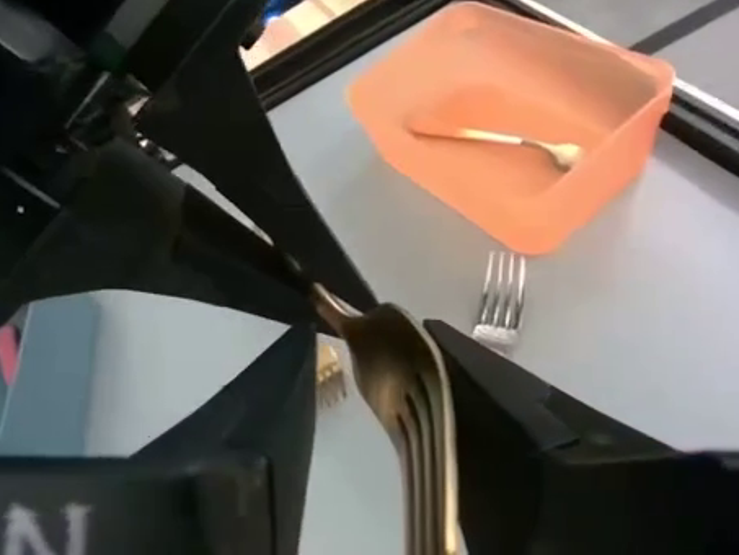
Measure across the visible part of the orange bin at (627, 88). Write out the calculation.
Actual span ≈ 19.0 cm
Edge pixels: (415, 36), (628, 185)
Span in pixels = √((628 - 415)² + (185 - 36)²) = 260 px
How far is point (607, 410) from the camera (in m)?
0.27
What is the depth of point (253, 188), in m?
0.10
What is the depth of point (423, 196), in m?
0.39
